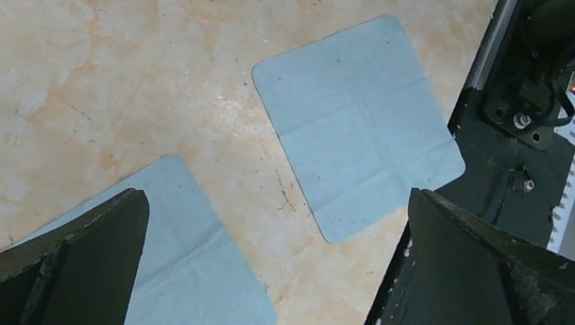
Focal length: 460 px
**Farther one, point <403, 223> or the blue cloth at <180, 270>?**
point <403, 223>

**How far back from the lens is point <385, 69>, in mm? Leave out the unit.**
360

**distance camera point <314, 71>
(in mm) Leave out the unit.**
340

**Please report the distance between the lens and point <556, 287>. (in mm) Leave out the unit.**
75

